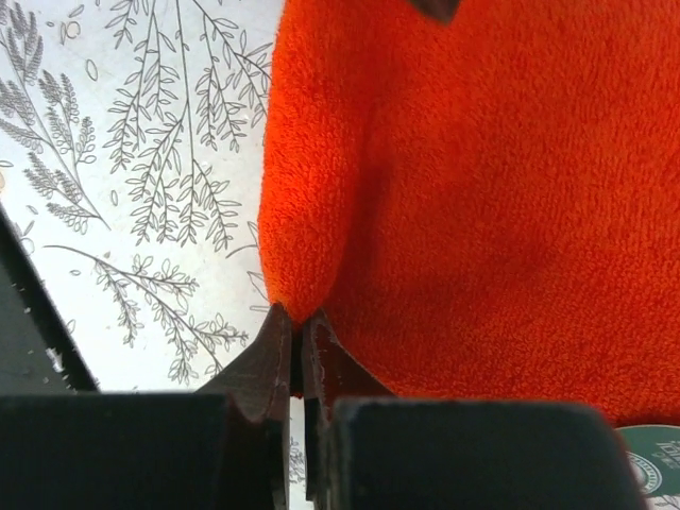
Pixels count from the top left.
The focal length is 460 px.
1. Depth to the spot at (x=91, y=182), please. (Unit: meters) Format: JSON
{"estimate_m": 0.166}
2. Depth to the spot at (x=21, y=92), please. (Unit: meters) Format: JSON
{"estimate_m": 0.167}
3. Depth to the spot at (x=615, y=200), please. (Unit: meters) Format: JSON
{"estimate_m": 0.134}
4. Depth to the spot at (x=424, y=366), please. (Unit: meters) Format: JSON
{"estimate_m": 0.147}
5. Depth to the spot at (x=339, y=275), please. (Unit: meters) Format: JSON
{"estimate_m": 0.146}
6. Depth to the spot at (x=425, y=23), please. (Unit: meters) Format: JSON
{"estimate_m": 0.135}
